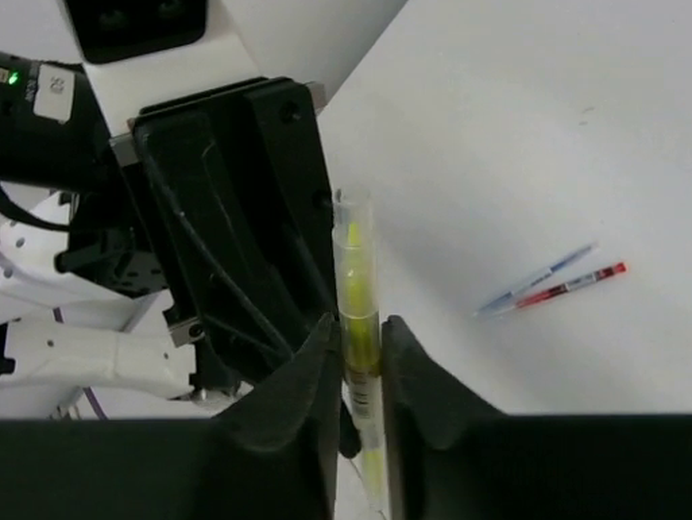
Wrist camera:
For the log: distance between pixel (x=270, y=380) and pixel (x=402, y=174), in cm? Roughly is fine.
Just about 62 centimetres.
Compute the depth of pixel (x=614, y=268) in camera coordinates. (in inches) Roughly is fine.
Maybe 20 inches.
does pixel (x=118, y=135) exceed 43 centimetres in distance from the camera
No.
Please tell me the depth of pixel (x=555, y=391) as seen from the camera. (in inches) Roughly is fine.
It's roughly 20 inches from the lens.
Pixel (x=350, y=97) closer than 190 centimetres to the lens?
Yes.
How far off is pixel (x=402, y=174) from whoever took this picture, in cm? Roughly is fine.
Maybe 70 centimetres.
